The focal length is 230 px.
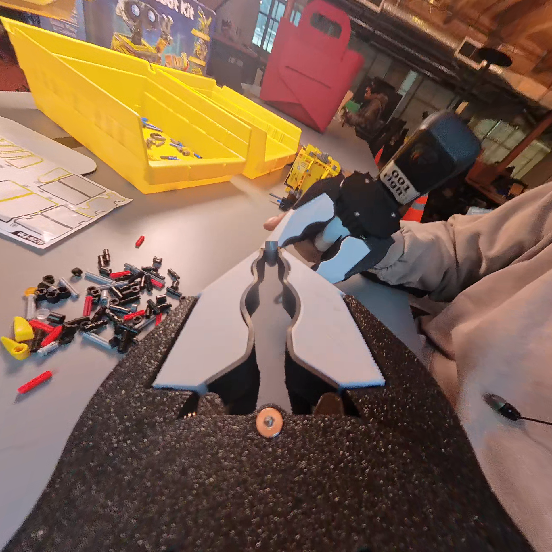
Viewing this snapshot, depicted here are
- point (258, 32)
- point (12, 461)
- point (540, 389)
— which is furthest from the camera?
point (258, 32)

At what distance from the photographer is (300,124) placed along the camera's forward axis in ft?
3.262

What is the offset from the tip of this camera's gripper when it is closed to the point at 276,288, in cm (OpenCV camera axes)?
(0.1, 3.1, 15.1)

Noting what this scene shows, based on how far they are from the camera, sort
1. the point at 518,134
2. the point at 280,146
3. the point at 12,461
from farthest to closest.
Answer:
the point at 518,134, the point at 280,146, the point at 12,461

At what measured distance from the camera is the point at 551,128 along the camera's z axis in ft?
15.013

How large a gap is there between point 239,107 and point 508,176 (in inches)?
196.02

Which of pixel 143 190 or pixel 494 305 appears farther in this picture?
pixel 143 190

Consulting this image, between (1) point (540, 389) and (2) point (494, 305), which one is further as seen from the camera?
(2) point (494, 305)

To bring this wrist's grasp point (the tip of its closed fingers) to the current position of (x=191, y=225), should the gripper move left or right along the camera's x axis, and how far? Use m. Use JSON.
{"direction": "left", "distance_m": 0.120}

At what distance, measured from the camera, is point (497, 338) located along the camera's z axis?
23.7cm

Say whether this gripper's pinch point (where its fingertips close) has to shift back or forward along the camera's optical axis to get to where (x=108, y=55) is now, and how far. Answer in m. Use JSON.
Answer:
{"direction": "forward", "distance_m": 0.252}

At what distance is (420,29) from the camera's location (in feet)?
14.570

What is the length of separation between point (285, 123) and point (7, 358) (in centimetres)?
66.4

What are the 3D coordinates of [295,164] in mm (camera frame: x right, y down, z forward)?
(36, -203, 420)

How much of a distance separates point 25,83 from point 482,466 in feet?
2.988

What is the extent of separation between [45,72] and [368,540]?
551 millimetres

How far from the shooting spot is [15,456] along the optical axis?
12.7cm

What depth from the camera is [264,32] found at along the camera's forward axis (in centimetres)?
230.0

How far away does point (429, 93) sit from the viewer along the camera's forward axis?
4.971m

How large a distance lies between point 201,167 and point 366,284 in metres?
0.331

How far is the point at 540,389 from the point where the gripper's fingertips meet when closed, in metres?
0.254

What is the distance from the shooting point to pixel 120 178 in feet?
1.122

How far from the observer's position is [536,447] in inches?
7.10

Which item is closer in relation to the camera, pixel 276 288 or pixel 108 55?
pixel 276 288

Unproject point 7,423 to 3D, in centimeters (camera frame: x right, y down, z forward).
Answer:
(-15.5, 8.5, 13.4)

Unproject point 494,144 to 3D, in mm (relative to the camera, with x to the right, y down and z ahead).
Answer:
(4692, -2826, 4976)

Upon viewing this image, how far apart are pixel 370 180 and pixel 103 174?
1.183ft
